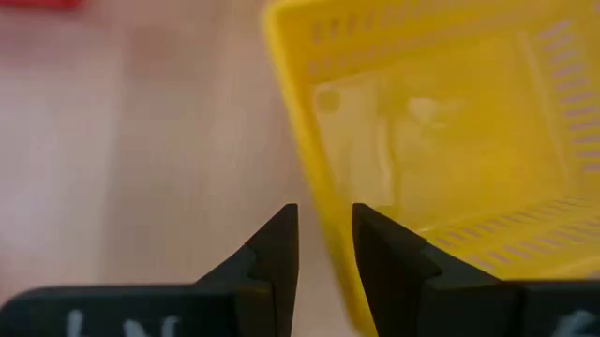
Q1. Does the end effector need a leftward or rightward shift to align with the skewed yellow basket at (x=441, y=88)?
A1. right

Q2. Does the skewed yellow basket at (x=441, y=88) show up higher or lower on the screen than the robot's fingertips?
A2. higher

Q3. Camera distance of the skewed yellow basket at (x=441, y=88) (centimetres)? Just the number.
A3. 15

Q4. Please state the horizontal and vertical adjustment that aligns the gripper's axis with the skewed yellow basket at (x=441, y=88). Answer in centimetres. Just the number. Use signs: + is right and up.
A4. (6, 4)

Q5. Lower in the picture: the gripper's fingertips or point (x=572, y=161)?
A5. the gripper's fingertips

